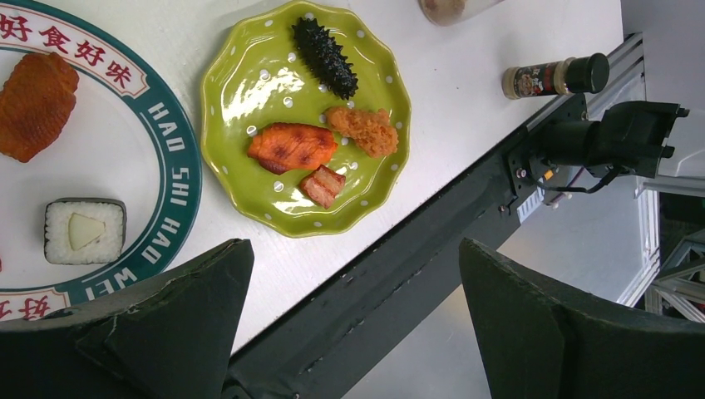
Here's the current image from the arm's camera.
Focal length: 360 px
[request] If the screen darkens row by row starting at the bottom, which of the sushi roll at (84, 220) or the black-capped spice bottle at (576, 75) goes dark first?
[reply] The sushi roll
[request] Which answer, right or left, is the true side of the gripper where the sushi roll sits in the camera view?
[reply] Left
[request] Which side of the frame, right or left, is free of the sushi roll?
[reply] Right
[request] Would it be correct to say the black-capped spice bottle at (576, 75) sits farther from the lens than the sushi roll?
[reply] Yes
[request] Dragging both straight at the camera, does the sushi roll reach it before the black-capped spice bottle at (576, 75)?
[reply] Yes
